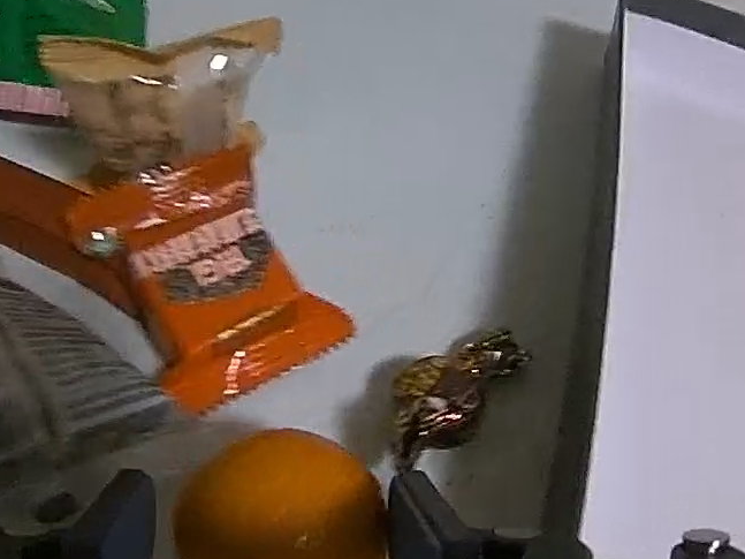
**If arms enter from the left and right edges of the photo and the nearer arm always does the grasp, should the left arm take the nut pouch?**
yes

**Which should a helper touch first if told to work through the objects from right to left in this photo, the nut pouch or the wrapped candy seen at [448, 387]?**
the wrapped candy

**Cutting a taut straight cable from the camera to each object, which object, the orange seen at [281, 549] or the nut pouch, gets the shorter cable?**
the orange

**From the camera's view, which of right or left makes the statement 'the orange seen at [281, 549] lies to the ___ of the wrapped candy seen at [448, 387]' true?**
left

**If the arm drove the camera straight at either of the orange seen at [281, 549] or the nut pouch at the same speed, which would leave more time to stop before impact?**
the nut pouch

